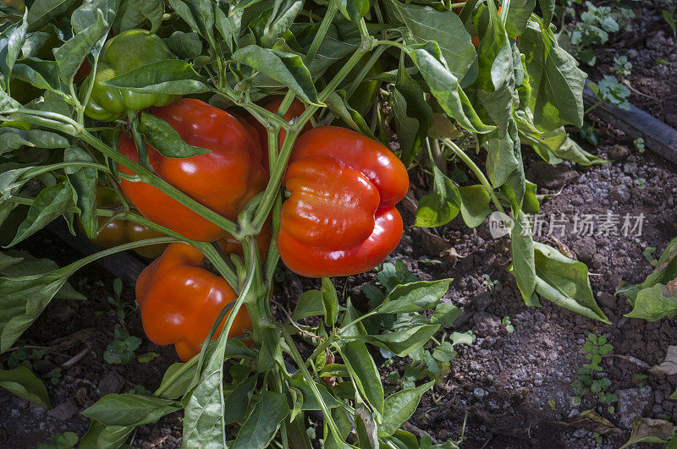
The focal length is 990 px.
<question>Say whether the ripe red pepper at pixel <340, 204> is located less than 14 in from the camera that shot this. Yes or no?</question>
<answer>No.</answer>
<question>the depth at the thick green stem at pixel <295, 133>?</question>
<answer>23.6 in or so.</answer>
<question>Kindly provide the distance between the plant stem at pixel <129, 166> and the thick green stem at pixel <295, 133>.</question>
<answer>Just about 4.0 in.</answer>
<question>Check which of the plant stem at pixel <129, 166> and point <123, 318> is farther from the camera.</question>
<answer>Point <123, 318> is deeper.</answer>
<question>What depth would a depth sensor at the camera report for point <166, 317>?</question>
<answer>Somewhere near 27.8 in.</answer>
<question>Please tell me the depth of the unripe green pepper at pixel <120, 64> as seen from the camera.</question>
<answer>The unripe green pepper at pixel <120, 64> sits about 23.5 in away.</answer>
